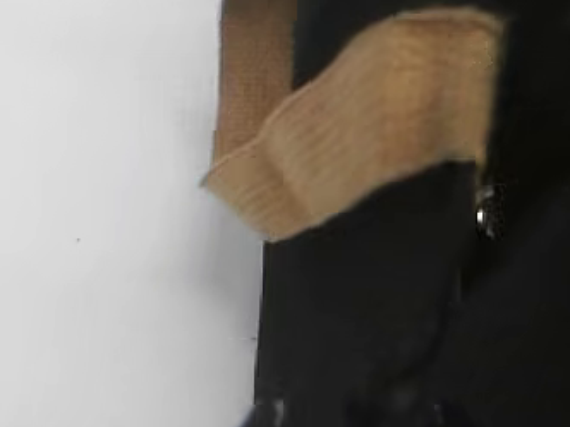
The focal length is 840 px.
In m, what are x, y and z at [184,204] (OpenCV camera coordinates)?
(-0.035, -0.003, 0.297)

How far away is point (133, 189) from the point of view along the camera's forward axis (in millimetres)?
303

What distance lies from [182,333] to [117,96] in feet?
0.324

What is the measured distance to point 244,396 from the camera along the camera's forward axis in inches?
10.34

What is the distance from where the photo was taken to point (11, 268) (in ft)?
0.967

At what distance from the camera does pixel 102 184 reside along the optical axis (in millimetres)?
306

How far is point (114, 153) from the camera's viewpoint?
0.311 meters

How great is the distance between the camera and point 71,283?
0.289 m

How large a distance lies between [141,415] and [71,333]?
0.125 ft

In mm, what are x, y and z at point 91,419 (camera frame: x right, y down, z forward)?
(-60, 64, 266)

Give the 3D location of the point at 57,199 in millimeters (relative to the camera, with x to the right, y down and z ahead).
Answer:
(-80, -5, 305)

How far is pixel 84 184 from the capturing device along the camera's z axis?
30.7 centimetres

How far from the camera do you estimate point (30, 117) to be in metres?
0.323

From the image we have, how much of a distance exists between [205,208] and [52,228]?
0.176ft

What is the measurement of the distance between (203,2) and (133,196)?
0.281ft

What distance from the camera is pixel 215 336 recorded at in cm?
27.3
